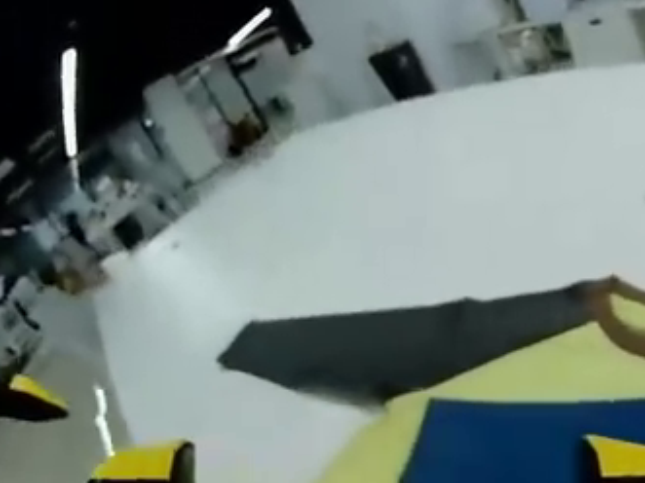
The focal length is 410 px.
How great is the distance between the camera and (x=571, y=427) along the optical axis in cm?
21.7

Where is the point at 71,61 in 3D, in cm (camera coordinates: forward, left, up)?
(383.9, 299.1, 209.2)

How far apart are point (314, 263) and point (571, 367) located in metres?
0.439

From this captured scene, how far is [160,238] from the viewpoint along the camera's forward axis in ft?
5.240

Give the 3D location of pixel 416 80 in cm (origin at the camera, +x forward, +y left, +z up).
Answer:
(257.8, -59.5, 108.6)

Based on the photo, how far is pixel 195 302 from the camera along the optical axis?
0.778 m

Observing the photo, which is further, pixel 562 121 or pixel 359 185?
pixel 359 185

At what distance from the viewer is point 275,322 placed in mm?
549

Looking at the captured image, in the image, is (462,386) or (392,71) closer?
(462,386)

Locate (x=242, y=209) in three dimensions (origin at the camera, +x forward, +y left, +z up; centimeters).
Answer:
(120.6, 23.7, 9.5)

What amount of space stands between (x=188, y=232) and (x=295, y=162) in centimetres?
43.5

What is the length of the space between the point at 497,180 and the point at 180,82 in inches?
274.82

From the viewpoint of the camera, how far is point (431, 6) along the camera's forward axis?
2.547 metres

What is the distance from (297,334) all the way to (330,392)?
0.411 feet

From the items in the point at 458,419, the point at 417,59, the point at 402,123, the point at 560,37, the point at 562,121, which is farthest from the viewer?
the point at 560,37

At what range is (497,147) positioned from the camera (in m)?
0.665

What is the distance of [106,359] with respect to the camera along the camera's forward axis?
0.808 meters

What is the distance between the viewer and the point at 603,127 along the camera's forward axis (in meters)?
0.534

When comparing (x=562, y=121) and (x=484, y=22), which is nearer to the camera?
(x=562, y=121)

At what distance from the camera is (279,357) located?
0.474m

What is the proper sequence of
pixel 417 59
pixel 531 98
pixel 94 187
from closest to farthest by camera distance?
pixel 531 98, pixel 417 59, pixel 94 187

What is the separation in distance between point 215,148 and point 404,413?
23.069ft

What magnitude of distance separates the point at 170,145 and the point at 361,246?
21.836 ft
